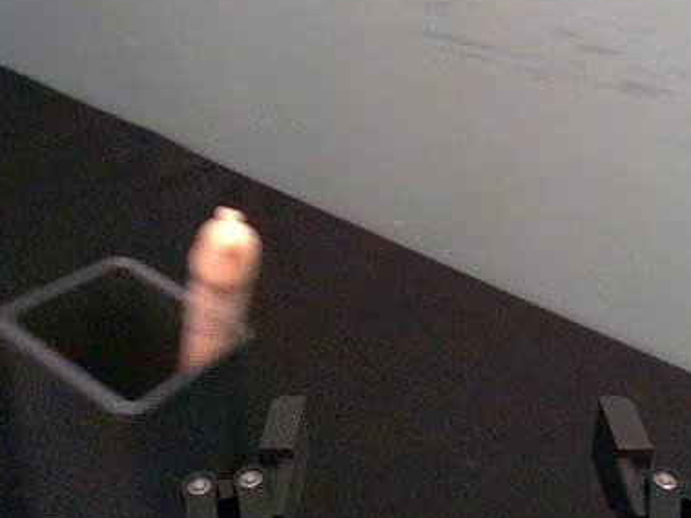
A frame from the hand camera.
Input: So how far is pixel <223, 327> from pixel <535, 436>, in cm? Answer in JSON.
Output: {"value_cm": 22.3}
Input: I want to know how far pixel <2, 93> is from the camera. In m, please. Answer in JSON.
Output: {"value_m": 0.681}
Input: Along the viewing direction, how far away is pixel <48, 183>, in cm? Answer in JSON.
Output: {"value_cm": 55.1}
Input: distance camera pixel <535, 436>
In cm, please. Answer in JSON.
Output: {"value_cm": 38.4}
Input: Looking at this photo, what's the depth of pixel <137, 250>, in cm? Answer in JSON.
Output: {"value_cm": 48.9}
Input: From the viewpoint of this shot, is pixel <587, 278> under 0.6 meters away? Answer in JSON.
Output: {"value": true}
